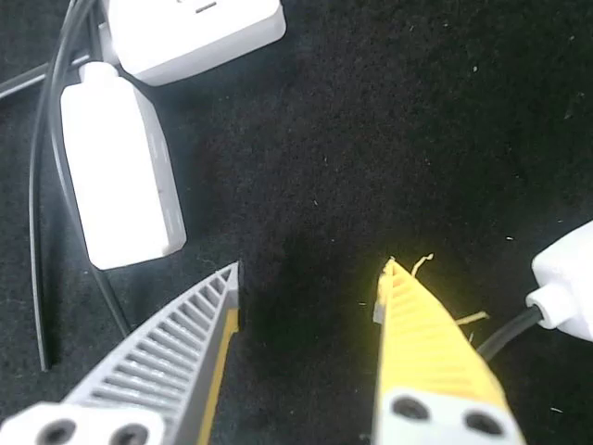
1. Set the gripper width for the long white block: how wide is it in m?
0.029
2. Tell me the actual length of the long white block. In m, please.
0.058
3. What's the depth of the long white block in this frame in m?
0.111
